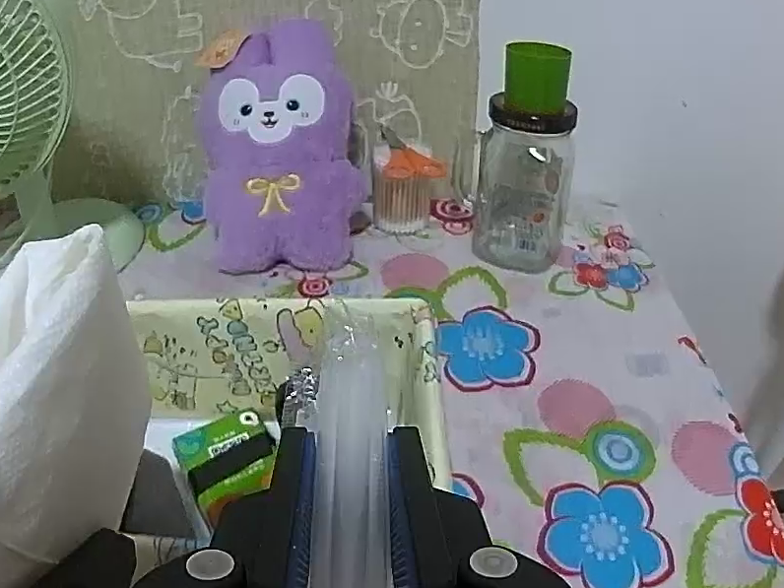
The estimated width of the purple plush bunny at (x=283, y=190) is 12.1 centimeters.
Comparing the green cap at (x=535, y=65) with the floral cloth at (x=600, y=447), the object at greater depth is the green cap.
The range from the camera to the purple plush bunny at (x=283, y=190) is 48.6 centimeters.
